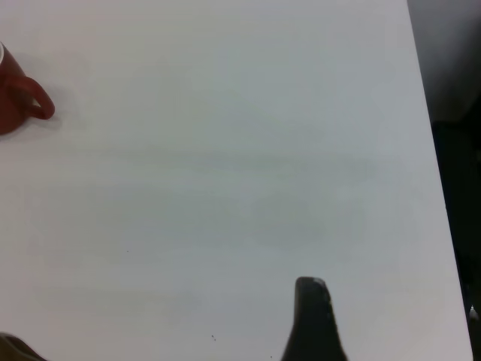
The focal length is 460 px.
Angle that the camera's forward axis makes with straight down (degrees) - 29 degrees
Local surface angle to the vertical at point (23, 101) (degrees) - 7 degrees
